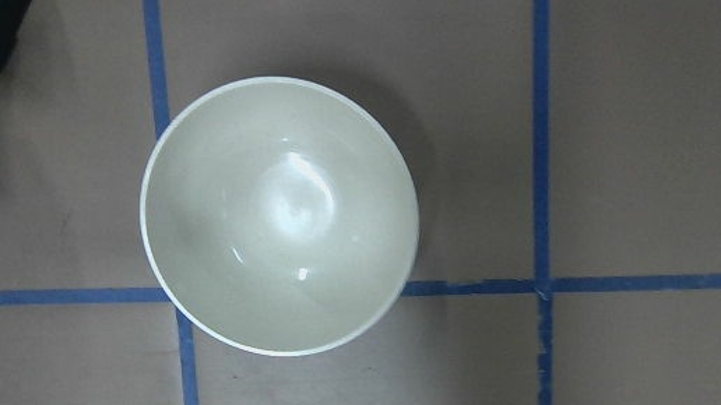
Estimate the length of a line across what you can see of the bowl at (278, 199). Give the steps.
True size ≈ 15.6 cm
Edges: (178, 116), (380, 317)
Apparent size = √((380 - 178)² + (317 - 116)²) = 285 px
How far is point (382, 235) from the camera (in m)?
0.41
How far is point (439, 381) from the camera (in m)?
0.44
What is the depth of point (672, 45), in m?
0.41
